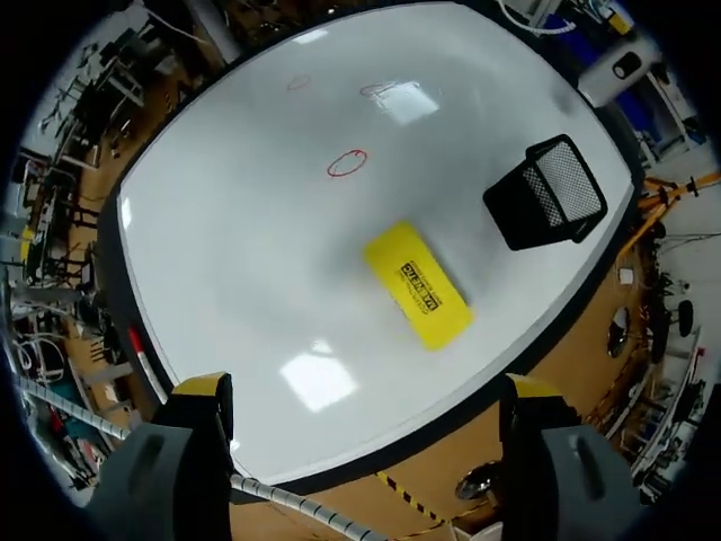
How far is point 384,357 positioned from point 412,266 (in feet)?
0.30

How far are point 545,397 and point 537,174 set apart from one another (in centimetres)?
15.4

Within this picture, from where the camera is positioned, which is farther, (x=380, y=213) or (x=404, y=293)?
(x=380, y=213)

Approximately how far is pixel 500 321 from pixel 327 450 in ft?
0.79

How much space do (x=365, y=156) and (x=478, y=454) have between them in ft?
1.28

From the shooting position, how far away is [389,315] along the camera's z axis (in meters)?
0.22

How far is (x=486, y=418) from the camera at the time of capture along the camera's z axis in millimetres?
220

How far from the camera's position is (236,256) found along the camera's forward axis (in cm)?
23.0

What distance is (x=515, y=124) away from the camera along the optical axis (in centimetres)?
22.4

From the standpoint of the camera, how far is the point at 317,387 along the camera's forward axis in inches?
8.74

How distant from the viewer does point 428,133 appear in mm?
227

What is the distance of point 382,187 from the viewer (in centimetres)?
22.7

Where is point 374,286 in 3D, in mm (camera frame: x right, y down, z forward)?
(8, 11, 224)

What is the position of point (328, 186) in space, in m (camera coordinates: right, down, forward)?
(-0.039, -0.091, 0.229)

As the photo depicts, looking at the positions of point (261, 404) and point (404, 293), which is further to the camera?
point (261, 404)

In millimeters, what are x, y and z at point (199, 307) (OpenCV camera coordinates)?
(-197, 37, 231)

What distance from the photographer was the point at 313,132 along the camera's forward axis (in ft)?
0.76

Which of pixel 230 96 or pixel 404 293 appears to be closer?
pixel 404 293

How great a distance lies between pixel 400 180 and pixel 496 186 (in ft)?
0.33

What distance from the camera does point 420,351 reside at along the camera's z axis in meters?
0.22

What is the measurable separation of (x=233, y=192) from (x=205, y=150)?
101 millimetres
